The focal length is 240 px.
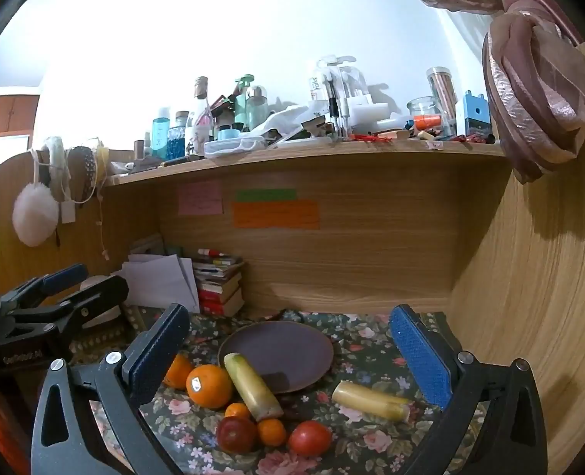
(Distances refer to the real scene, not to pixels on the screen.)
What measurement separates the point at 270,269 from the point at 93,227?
43.6 centimetres

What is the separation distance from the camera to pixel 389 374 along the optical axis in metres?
0.312

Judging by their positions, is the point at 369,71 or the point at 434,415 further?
the point at 369,71

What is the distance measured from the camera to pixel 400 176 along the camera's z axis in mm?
439

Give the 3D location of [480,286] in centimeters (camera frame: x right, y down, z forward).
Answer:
(32.5, 8.3, 30.9)

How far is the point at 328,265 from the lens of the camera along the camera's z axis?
1.709 feet

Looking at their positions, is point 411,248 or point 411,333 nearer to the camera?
point 411,333

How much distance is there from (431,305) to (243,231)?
1.573ft

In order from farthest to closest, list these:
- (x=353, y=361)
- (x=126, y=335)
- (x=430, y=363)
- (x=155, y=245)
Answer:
(x=155, y=245), (x=126, y=335), (x=353, y=361), (x=430, y=363)

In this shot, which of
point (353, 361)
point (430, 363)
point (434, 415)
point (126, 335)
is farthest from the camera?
point (126, 335)

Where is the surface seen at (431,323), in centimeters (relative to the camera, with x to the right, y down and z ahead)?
(30.8, 18.9, 43.6)

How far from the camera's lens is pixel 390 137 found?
0.819 ft

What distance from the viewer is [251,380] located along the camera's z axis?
0.262m

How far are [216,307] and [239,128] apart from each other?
378mm

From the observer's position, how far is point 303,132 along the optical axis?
277mm

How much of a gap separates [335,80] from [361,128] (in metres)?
0.189

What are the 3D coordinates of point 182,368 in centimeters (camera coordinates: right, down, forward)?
(-15.7, 18.8, 27.8)

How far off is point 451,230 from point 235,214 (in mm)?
494

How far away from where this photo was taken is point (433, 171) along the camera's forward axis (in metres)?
0.416

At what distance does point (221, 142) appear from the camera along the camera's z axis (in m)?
0.294

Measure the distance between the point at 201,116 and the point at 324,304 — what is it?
0.471 m

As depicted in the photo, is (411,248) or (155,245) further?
(155,245)

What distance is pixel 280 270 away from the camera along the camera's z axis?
1.820 ft
